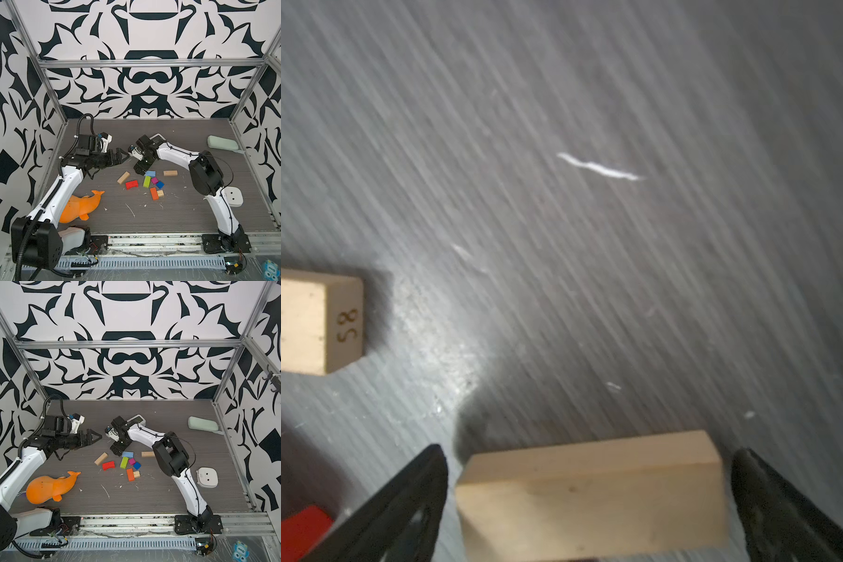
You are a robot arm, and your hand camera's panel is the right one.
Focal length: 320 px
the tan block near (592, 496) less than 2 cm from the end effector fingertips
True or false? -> true
